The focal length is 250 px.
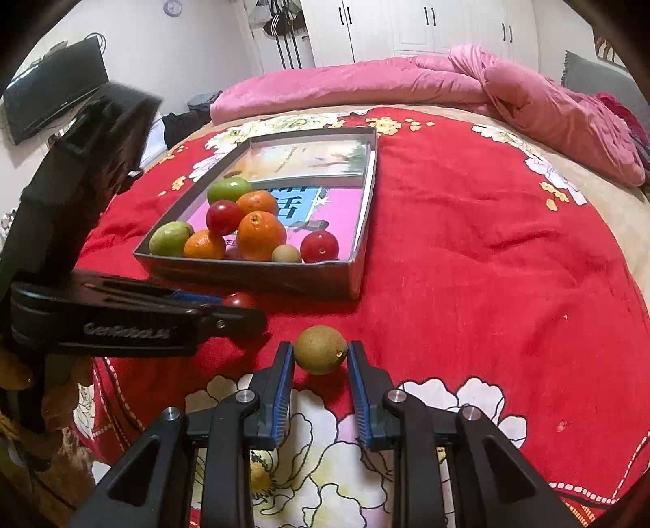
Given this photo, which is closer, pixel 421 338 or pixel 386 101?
pixel 421 338

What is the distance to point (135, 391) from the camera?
0.471 ft

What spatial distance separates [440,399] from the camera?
0.109 m

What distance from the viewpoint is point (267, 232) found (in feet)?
0.594

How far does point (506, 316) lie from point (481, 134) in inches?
14.60

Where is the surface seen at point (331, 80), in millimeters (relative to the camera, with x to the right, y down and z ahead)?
(28, -623, 574)

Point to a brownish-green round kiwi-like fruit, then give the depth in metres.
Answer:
[320, 349], 0.110 metres

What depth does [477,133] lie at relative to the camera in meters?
0.315

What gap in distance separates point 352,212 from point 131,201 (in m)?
0.439

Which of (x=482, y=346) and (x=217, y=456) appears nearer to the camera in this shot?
(x=217, y=456)

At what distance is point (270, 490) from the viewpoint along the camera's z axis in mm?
98

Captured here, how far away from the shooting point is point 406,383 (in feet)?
0.393

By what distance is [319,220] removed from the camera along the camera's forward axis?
23.1 cm

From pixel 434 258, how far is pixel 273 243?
12.4 cm

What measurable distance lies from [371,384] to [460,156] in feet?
1.066

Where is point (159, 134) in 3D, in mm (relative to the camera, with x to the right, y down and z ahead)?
(-1048, -963, 1128)

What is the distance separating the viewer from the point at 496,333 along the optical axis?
126mm
